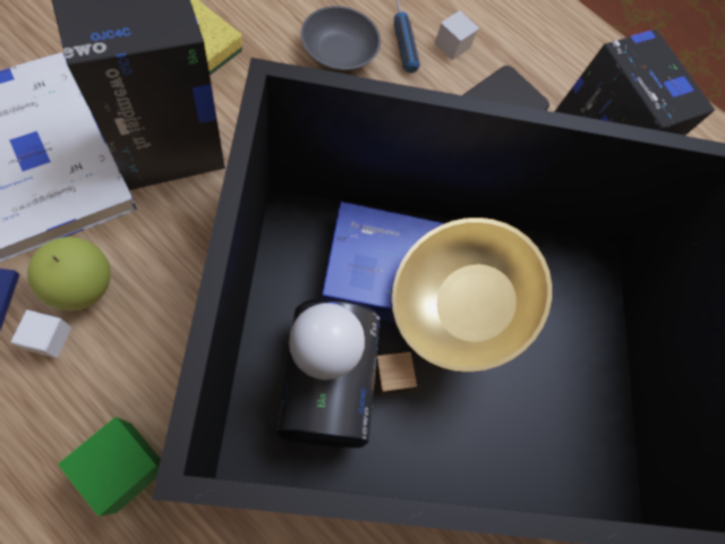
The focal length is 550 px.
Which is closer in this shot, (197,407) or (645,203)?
(197,407)

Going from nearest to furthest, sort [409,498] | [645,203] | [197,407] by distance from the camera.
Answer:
[197,407] → [409,498] → [645,203]

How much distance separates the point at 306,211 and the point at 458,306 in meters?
0.180

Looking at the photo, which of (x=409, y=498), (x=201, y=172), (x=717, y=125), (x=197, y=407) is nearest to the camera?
(x=197, y=407)

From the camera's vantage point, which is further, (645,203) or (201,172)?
(201,172)

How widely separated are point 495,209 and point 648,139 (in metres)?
0.153

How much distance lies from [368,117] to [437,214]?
0.543 ft

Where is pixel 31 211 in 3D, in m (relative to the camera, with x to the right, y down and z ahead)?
(-0.295, -0.054, 0.487)

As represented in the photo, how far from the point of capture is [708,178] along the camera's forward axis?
46.1 cm

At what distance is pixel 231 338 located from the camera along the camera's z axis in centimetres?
42.0

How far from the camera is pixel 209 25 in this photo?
23.09 inches

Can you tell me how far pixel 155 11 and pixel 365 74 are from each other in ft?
0.905

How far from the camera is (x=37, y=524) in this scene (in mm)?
422

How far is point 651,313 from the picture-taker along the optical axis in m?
0.513

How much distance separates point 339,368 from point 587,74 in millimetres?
359

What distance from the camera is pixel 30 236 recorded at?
18.85 inches

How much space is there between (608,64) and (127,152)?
0.428 meters

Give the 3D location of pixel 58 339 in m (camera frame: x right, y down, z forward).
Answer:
(-0.255, 0.056, 0.458)

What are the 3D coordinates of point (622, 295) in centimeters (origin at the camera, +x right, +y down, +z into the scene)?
(26.8, 2.4, 56.5)

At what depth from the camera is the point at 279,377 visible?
0.485 m

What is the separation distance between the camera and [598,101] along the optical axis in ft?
1.657

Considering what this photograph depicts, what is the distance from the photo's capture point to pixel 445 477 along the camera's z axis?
0.475 meters
